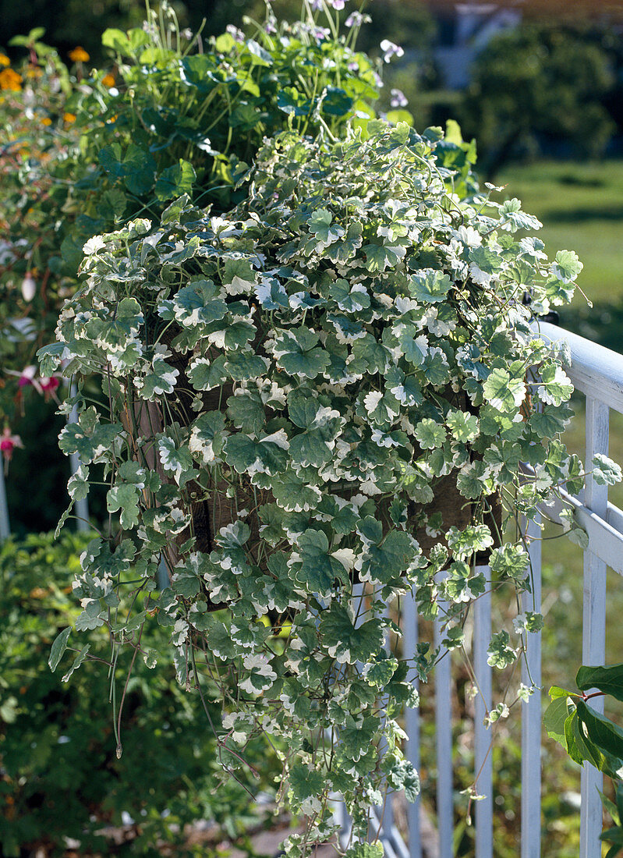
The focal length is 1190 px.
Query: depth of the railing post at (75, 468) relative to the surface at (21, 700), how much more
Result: 34.1 centimeters.
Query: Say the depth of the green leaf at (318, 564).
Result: 92.9 centimeters.
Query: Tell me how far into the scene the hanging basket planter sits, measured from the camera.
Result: 92.6 centimeters.
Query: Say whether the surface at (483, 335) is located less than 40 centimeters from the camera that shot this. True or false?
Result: False.
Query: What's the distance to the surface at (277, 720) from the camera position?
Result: 101.2 centimeters.
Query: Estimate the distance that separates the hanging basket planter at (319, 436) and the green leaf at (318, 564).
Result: 10.0 centimeters.
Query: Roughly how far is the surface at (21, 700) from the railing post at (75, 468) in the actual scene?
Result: 43.0 centimeters.
